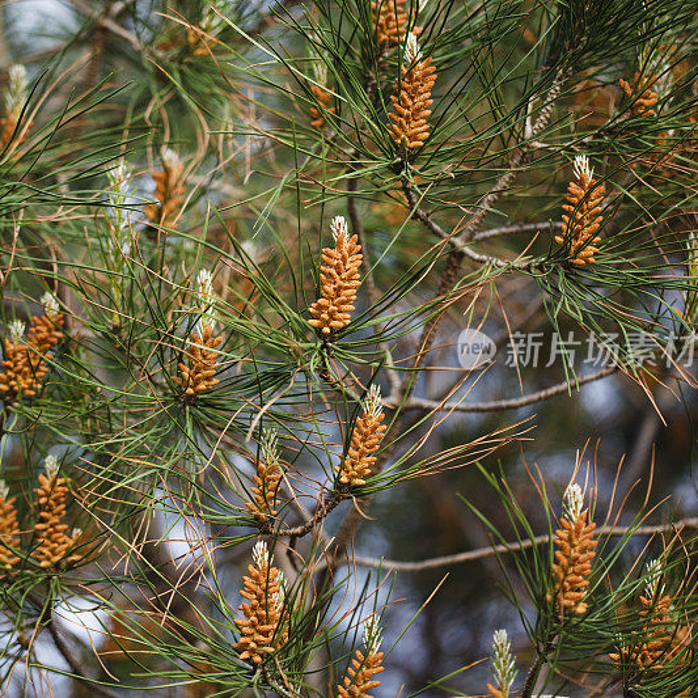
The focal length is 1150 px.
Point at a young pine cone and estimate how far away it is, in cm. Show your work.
Position in the image: (572, 555)
Edges: (569, 612), (576, 485)
Span in the image = sqrt((576 - 569)^2 + (612 - 485)^2) = 127 px
Real span: about 5.3 cm
Depth = focal length * real span / span in the image = 1150 * 5.3 / 127 = 48.0 cm
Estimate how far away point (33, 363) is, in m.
0.55
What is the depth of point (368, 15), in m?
0.49
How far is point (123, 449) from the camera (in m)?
0.50
